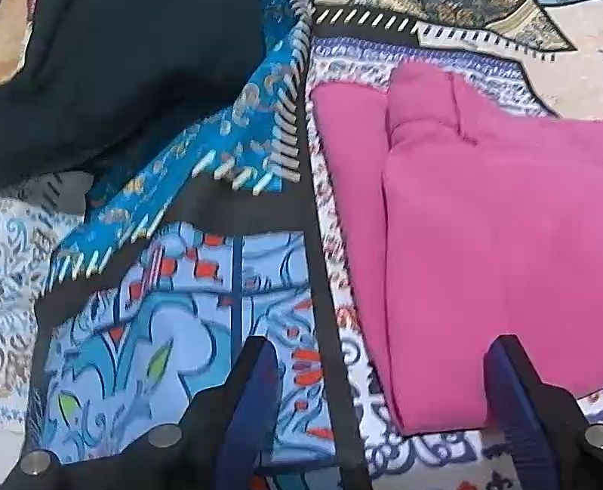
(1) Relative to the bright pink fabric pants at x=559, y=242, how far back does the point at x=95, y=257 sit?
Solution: 4 inches.
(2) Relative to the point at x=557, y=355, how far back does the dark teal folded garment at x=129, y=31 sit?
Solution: 7 inches.
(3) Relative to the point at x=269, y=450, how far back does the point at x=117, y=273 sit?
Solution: 3 inches.
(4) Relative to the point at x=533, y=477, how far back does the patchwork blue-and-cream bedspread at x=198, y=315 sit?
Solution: 3 inches.
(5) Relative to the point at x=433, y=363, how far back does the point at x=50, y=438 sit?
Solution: 2 inches.
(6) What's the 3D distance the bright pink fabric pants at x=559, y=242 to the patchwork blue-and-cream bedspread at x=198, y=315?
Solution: 5 inches.
